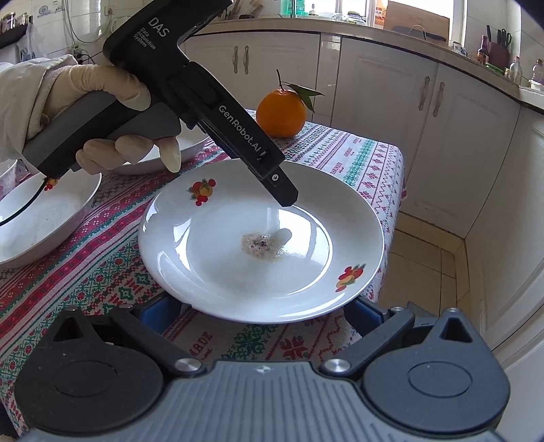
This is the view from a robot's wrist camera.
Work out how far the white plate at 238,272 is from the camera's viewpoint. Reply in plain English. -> The white plate at 238,272 lies at roughly 6.3 inches from the camera.
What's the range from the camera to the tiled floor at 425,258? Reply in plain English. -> The camera sees the tiled floor at 425,258 at a depth of 36.3 inches.
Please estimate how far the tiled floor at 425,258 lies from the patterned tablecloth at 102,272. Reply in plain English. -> The distance from the tiled floor at 425,258 to the patterned tablecloth at 102,272 is 44.0 inches.
